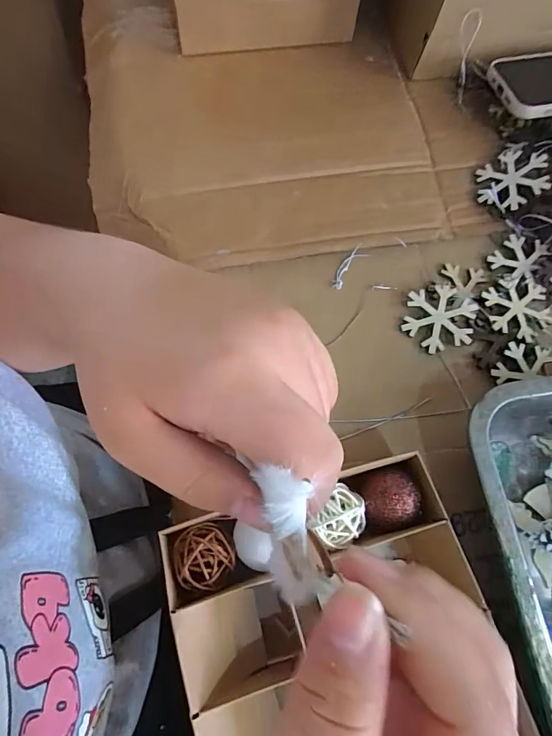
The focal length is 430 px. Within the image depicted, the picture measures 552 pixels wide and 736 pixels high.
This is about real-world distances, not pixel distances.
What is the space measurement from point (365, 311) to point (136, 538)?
25.8 cm

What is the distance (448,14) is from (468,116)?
7.6 centimetres

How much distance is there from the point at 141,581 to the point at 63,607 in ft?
0.374

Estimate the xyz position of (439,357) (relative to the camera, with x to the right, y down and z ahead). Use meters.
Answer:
(0.124, -0.007, 0.328)

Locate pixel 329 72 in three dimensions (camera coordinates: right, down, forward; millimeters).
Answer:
(49, -272, 409)

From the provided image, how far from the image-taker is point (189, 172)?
360 millimetres

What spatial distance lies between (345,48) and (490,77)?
0.134 metres

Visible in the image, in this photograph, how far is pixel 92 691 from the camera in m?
0.208

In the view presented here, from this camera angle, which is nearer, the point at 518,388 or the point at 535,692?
the point at 535,692

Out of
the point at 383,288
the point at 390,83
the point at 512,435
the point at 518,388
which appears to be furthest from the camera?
the point at 390,83

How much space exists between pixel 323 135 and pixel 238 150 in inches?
2.94

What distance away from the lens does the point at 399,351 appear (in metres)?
0.330

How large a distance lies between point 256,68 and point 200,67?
0.161 feet

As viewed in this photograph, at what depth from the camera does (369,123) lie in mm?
383

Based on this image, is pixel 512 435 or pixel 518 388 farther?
pixel 512 435

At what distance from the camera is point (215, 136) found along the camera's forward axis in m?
0.364

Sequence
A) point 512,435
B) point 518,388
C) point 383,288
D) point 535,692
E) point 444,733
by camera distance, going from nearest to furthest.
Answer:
point 444,733, point 535,692, point 518,388, point 512,435, point 383,288

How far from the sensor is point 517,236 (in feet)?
1.183

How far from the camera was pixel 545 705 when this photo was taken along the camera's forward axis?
21.2 cm

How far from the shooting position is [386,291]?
0.347 metres

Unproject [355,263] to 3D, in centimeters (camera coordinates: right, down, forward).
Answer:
(6.4, -8.4, 35.3)

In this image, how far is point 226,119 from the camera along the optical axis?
1.202 ft

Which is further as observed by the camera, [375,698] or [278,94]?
[278,94]
